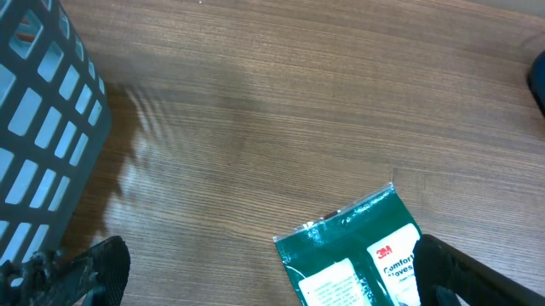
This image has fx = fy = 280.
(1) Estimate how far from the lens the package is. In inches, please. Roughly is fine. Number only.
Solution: 10
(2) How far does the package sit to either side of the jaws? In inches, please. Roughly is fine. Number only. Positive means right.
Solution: 3
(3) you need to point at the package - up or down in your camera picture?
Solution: down
